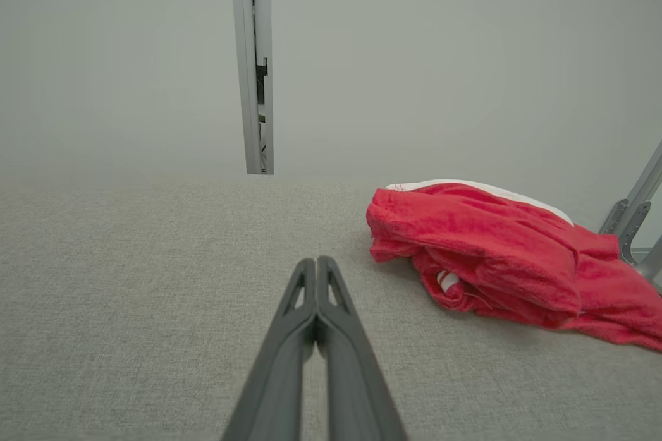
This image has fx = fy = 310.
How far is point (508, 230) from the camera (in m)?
0.223
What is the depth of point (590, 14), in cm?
61.1
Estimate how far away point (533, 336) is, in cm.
23.4
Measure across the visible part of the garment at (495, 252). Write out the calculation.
Physical span ≈ 25.4 cm
Edge pixels: (367, 225), (653, 287)
Span in the image = √((653 - 367)² + (287 - 225)²) = 293 px
